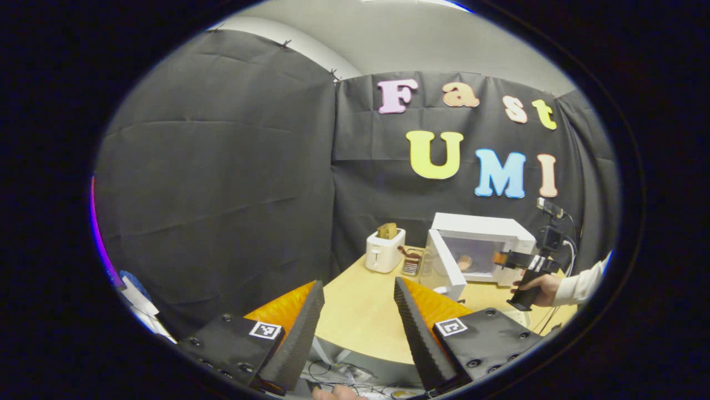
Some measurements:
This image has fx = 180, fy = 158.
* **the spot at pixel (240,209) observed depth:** 25 inches
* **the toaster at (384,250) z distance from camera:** 27 inches
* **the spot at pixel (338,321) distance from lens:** 16 inches
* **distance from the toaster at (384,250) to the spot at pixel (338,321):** 15 inches
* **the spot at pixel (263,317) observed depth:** 3 inches
